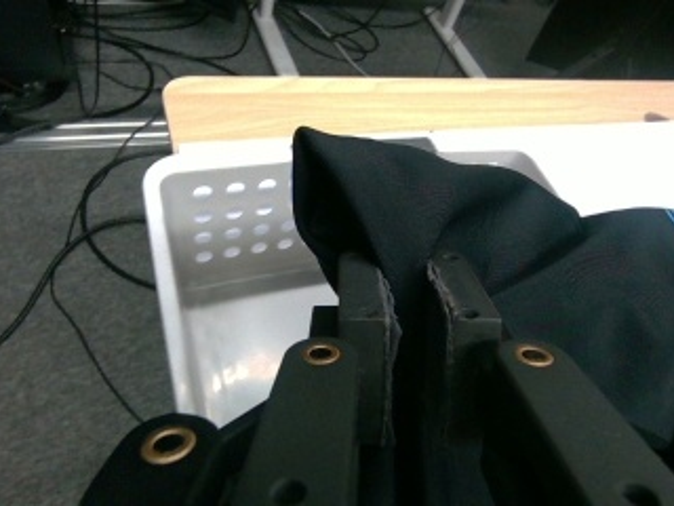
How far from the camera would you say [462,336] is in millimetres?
73

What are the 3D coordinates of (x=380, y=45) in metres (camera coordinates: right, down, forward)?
(0.160, -0.761, 1.667)

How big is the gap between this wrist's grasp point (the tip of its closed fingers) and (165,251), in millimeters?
100

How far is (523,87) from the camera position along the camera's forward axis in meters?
0.50

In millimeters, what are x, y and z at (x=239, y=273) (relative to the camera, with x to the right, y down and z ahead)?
(-56, 11, 265)

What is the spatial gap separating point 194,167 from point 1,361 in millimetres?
890

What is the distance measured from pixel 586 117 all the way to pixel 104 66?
4.220 ft

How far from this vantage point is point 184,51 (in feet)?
4.63

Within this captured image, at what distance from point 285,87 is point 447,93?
166 millimetres

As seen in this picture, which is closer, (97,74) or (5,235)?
(5,235)

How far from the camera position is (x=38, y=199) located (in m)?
1.05

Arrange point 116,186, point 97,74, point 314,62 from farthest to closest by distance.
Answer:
point 314,62, point 97,74, point 116,186

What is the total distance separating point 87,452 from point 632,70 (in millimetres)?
1810

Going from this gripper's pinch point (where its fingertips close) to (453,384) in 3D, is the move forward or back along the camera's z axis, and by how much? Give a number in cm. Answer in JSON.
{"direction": "back", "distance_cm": 3.8}

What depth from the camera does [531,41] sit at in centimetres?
195.3

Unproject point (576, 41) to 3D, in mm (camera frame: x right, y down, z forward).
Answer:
(810, -717, 1501)

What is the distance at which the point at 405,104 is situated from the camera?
1.412ft

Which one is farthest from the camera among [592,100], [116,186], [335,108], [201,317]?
[116,186]

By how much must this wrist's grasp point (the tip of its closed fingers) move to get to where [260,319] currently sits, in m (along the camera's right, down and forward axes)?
(-0.058, 0.030, 0.149)

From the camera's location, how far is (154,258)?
0.561 feet

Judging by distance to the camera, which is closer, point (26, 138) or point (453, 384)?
point (453, 384)

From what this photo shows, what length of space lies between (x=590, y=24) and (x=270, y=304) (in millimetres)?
1665

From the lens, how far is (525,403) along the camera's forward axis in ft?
0.19

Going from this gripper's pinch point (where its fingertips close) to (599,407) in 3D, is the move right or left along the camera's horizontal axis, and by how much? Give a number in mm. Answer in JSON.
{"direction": "right", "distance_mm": 19}

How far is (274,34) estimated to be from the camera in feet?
4.92

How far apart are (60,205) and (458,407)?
117.2cm

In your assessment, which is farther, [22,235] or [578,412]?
[22,235]
